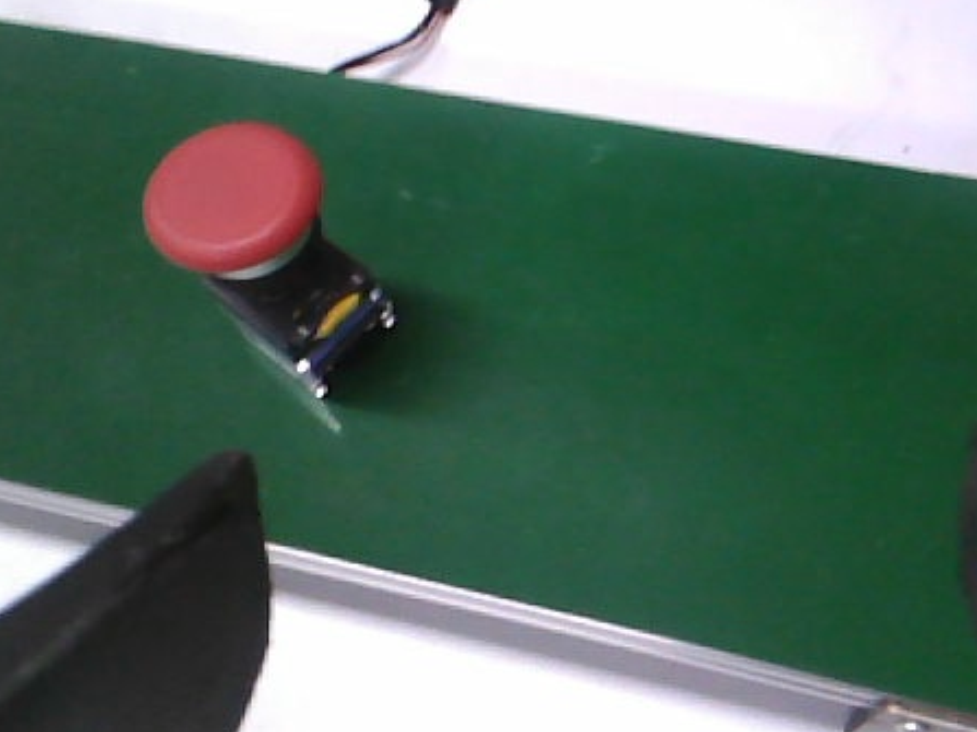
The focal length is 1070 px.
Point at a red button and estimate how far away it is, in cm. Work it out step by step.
Position in the image: (230, 199)
Endpoints: (145, 197), (320, 197)
Span in pixels = 320 − 145 = 175 px
True span ≈ 3.5 cm
Distance from the camera = focal length × true span / span in pixels = 1070 × 3.5 / 175 = 21.4 cm
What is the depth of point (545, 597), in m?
0.261
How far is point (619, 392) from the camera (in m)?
0.288
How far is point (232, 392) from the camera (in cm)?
29.2
